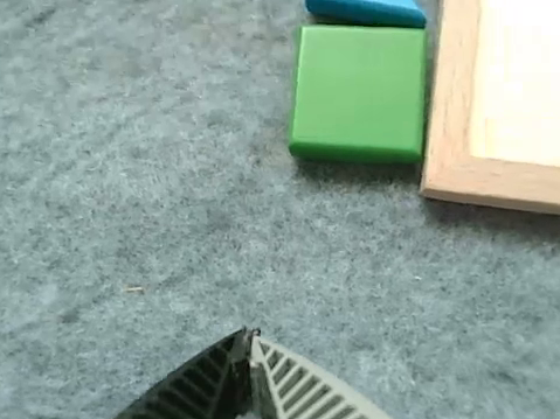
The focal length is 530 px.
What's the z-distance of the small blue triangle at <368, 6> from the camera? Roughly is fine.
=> 14 cm
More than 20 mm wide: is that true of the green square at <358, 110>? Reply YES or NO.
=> YES
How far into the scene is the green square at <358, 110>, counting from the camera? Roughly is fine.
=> 14 cm
